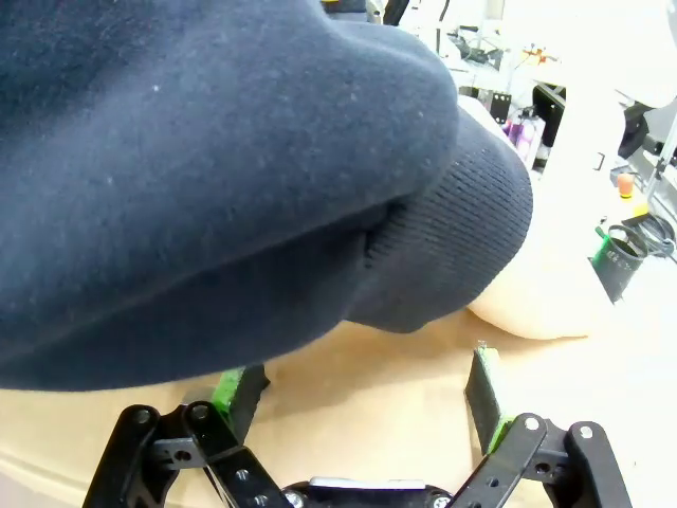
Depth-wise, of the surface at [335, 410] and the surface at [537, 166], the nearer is the surface at [335, 410].
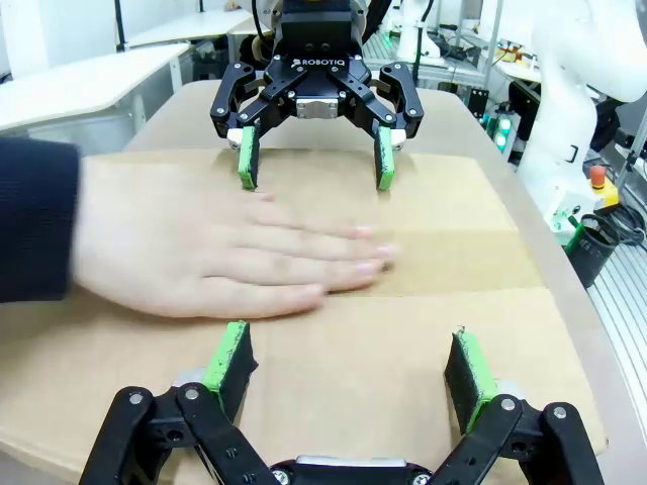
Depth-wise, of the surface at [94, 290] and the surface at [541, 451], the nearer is the surface at [541, 451].
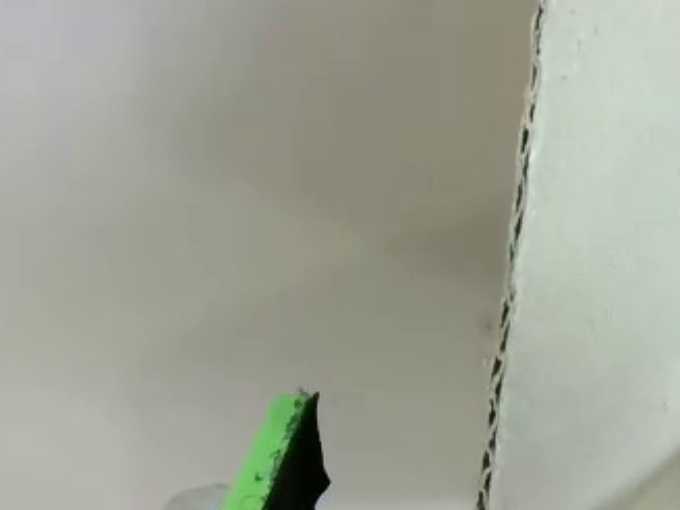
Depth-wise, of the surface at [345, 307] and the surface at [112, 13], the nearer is the surface at [112, 13].
